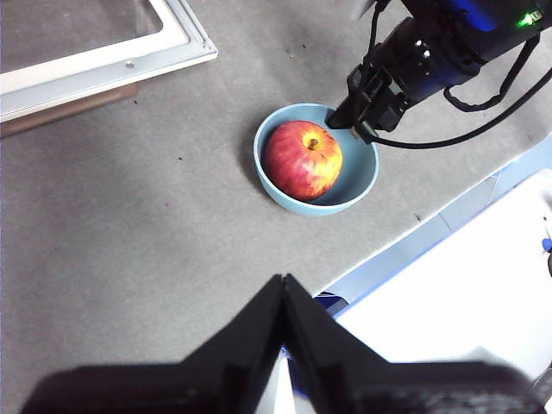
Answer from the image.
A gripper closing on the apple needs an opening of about 7.4 centimeters.
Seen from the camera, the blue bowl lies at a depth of 39.6 centimeters.
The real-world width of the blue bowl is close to 11.6 centimeters.
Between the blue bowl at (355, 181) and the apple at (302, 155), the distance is 7.1 centimeters.
